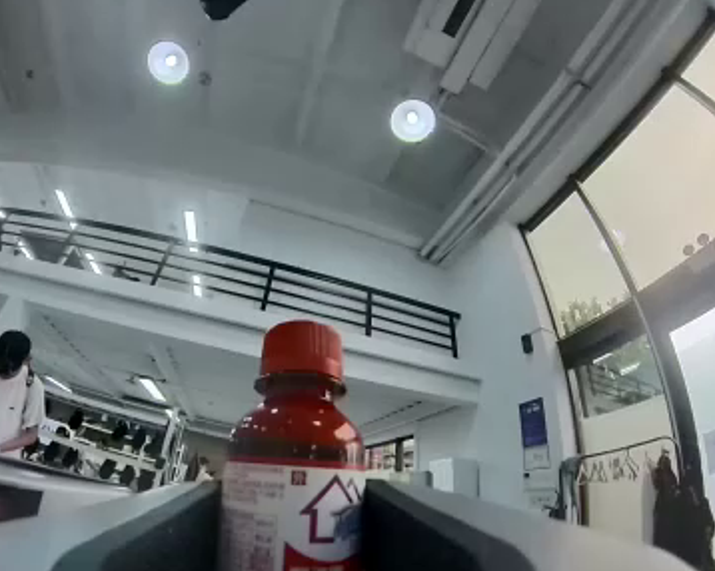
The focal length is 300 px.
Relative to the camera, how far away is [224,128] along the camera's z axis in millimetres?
4234

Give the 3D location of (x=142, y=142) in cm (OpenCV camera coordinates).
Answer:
(-325.1, -242.3, 387.3)

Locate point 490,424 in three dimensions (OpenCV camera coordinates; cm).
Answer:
(155.2, 149.9, 313.7)

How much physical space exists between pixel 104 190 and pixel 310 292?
172.68 inches

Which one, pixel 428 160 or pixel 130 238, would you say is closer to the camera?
pixel 130 238

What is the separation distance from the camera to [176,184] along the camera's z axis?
410.2cm

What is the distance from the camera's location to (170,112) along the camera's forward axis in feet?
12.736

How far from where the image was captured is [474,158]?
4585 mm

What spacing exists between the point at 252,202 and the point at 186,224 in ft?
5.130

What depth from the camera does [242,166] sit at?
432.5 centimetres

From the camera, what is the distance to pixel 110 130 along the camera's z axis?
12.332 ft

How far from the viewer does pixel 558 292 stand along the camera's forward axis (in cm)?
325.1

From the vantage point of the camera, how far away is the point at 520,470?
2.531 m

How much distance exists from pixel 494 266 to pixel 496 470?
98.00 inches

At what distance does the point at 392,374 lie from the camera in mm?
3188

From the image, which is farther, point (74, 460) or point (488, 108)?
point (488, 108)

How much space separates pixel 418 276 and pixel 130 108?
208.40 inches

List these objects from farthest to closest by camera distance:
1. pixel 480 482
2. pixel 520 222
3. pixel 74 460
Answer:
pixel 520 222 → pixel 480 482 → pixel 74 460

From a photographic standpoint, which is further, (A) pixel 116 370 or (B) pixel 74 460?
(A) pixel 116 370

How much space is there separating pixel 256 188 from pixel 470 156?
3.250 meters

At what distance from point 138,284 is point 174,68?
8.376 ft

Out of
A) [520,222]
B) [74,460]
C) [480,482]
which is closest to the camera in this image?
[74,460]

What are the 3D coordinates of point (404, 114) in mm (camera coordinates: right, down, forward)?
(612, -2045, 3513)
